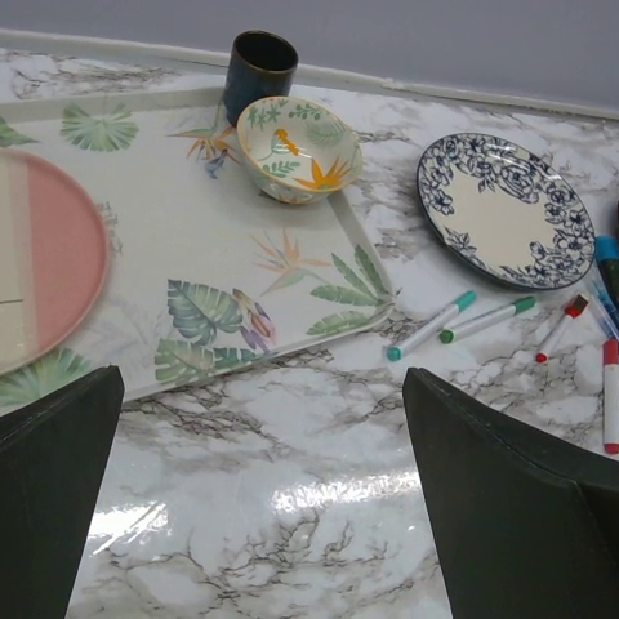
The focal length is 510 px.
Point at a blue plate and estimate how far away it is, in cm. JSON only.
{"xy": [499, 206], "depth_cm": 56.7}
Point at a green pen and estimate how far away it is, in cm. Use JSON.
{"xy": [484, 321], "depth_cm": 48.4}
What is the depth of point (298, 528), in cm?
36.4
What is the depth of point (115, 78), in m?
0.53
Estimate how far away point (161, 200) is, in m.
0.46
